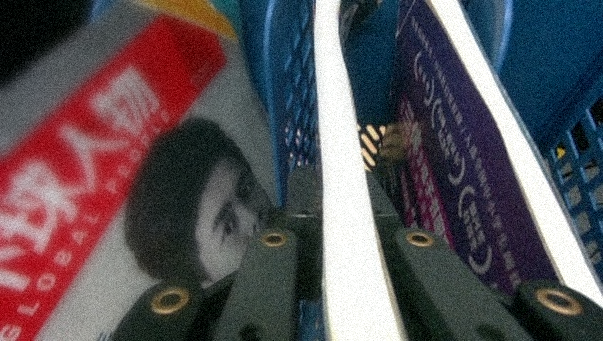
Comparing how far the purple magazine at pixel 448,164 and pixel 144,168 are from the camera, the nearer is the purple magazine at pixel 448,164.
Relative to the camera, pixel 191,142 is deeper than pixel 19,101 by 75 mm.
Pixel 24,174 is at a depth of 120 mm.
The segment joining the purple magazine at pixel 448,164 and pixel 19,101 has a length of 158 mm.
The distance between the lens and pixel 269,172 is 267 mm.
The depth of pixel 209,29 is 182 mm.
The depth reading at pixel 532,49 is 178 mm.
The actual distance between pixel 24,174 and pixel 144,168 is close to 51 mm.
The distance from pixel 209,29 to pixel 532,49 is 189 mm.
